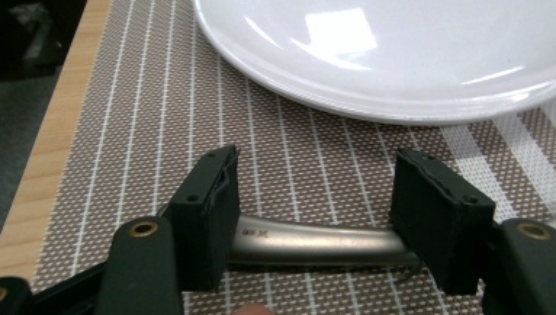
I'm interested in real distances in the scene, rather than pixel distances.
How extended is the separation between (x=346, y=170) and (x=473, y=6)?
126mm

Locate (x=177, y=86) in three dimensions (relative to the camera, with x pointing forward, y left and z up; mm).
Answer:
(150, 47, 34)

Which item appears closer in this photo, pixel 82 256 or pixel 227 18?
pixel 82 256

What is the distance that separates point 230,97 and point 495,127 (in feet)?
0.370

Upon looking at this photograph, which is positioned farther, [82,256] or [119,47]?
[119,47]

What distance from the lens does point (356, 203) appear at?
4.40 inches

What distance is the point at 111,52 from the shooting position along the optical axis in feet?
0.547

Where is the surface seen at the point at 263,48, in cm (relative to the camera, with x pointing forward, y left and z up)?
(14.4, 0.7, 5.0)

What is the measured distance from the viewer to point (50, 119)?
0.145 metres

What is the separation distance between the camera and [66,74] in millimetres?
161

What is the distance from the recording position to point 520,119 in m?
0.125

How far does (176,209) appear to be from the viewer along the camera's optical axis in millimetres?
67

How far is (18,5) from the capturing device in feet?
3.405

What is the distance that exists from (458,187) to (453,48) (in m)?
0.106

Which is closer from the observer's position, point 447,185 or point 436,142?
point 447,185

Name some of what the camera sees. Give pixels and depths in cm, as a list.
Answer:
- mat (147, 111): 14.3 cm
- knife handle (315, 241): 8.6 cm
- white plate (418, 45): 14.9 cm

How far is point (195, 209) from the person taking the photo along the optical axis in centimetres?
6.6

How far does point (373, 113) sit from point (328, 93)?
1.8 centimetres
